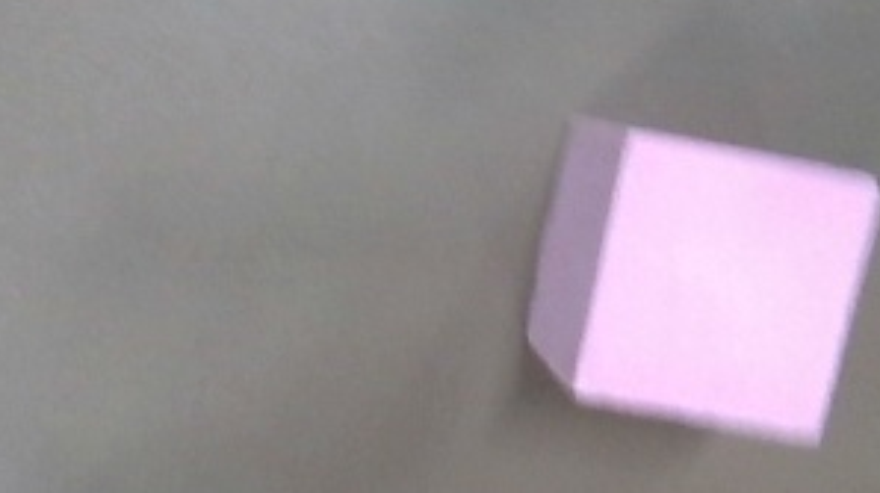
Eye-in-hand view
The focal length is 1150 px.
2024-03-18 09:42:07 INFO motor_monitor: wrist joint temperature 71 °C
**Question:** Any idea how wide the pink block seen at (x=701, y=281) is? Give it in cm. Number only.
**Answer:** 7.8

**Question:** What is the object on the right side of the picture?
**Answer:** It is a pink block.

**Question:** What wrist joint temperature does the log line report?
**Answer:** The log reports a wrist joint temperature of 71 °C.

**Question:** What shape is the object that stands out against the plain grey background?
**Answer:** It is shaped like a cube.

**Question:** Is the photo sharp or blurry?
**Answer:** Slightly blurry

